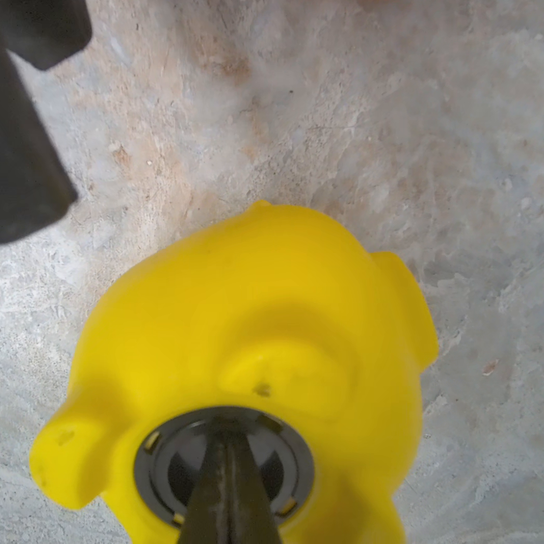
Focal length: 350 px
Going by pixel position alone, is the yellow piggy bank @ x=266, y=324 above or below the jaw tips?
Above
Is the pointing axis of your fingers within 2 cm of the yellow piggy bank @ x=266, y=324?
No
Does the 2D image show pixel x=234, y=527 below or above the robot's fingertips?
Below
